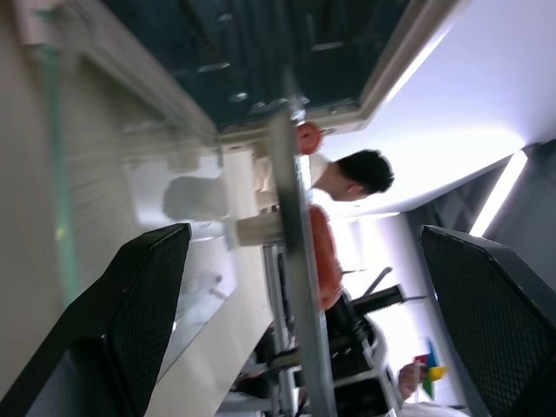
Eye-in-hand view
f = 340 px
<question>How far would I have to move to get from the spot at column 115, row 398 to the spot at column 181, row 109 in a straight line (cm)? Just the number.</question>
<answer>24.5</answer>
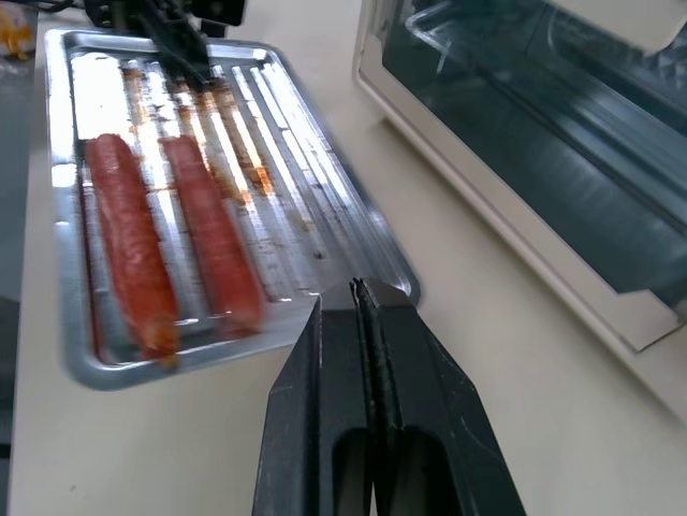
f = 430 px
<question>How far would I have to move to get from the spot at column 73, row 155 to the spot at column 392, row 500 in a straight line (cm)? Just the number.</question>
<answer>23.5</answer>
